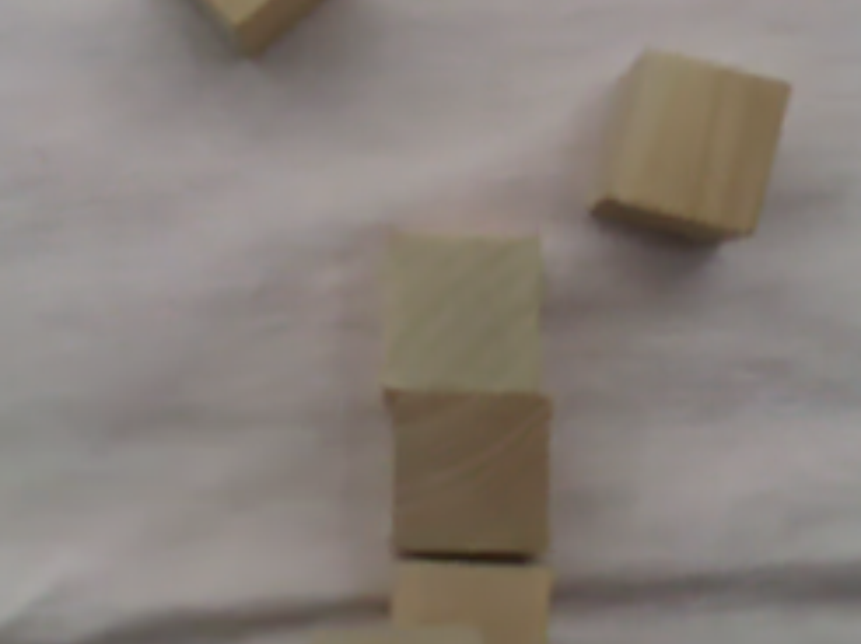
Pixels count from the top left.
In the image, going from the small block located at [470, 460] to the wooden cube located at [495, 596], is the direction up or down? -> Down.
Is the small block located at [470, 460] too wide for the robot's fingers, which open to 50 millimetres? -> Nope.
